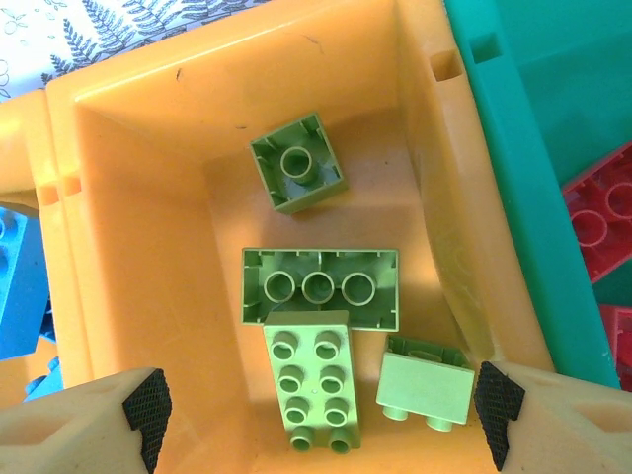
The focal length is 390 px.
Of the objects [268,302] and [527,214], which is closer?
[527,214]

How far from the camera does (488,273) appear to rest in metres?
0.10

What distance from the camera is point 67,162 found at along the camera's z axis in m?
0.13

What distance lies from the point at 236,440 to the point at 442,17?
17.5 centimetres

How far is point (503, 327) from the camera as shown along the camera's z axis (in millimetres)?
100

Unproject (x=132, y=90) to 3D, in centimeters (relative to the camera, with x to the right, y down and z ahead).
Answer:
(-6.4, -5.0, 13.1)

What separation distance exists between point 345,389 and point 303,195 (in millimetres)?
80

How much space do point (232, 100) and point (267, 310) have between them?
3.34 inches

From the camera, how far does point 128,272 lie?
0.438ft

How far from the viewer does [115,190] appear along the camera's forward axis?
137 millimetres

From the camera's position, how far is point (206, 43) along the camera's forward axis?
0.398ft

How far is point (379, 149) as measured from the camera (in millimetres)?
175

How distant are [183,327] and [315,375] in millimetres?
55

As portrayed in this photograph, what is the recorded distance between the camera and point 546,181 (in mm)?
97

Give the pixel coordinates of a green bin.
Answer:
[513,110]

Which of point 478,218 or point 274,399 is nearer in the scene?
point 478,218

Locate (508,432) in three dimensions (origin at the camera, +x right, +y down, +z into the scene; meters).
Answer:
(0.040, 0.041, 0.081)

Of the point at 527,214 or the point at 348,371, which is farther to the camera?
the point at 348,371
